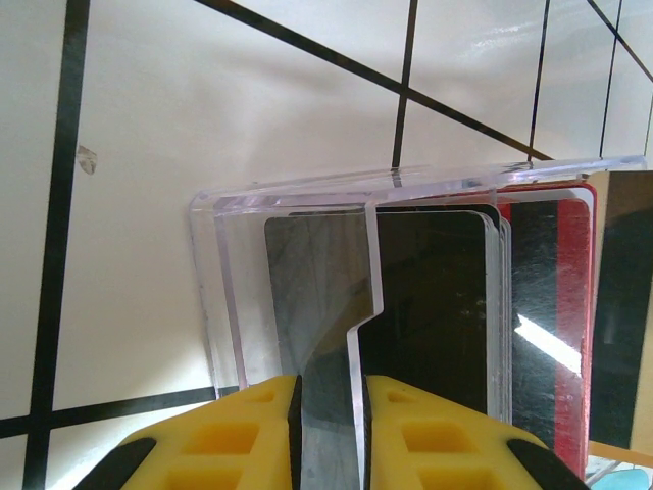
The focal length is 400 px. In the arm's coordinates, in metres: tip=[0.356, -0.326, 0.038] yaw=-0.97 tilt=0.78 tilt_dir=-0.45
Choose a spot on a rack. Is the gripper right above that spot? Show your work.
Rack: at (227, 306)
Spot straight below the gripper: (330, 394)
Offset right in the image ≈ -0.011 m
Offset up in the image ≈ 0.017 m
Image right, in the arm's axes = (cos(yaw), sin(yaw)) = (cos(-0.97), sin(-0.97)) = (0.565, -0.825)
Image up, in the arm's axes = (-sin(yaw), cos(yaw)) = (0.825, 0.565)
Move = offset right × image right + offset up × image up = -0.011 × (0.565, -0.825) + 0.017 × (0.825, 0.565) = (0.008, 0.019) m
Target = tip + move = (0.356, -0.326) + (0.008, 0.019) = (0.364, -0.307) m
Length of the move = √(0.008² + 0.019²) = 0.021 m
Lined up (within 0.02 m)? 0.021 ≥ 0.02, so no
